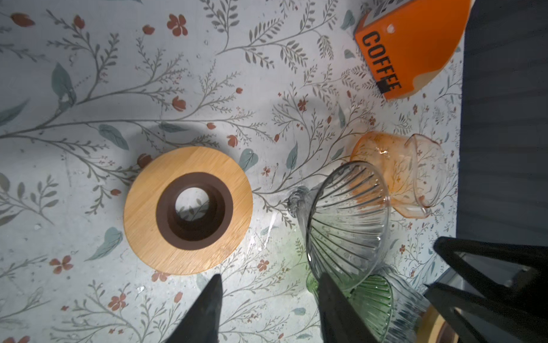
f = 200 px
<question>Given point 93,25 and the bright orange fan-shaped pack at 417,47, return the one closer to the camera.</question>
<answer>point 93,25</answer>
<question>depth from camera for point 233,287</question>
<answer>21.7 centimetres</answer>
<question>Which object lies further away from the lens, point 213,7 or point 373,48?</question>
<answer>point 373,48</answer>
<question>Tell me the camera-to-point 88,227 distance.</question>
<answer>14.8 centimetres</answer>
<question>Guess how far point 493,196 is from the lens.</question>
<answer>52.3 centimetres</answer>
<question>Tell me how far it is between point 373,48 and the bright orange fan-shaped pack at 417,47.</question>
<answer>5.0 centimetres</answer>
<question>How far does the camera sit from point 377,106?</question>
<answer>31.7 centimetres</answer>
